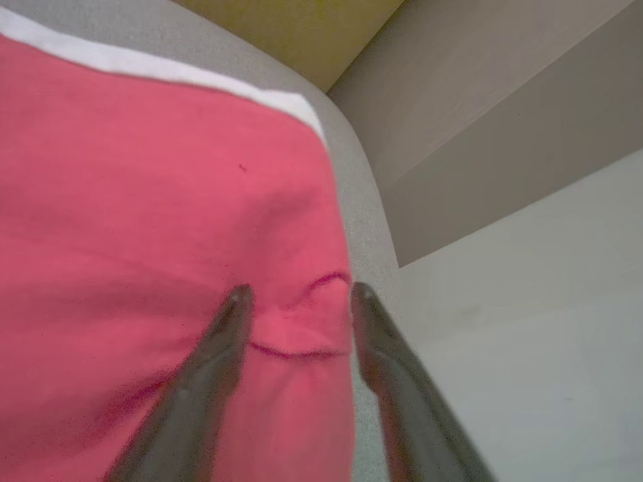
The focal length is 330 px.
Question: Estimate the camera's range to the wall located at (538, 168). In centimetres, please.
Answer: Somewhere near 41 centimetres.

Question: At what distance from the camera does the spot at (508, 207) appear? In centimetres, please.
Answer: Its depth is about 48 centimetres.

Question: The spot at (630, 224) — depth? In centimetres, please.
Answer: The spot at (630, 224) sits about 41 centimetres away.

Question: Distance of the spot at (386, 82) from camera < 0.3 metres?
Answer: Nope.

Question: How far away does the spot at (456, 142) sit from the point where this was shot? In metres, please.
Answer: 0.34 metres from the camera.

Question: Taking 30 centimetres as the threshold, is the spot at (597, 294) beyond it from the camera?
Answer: Yep.

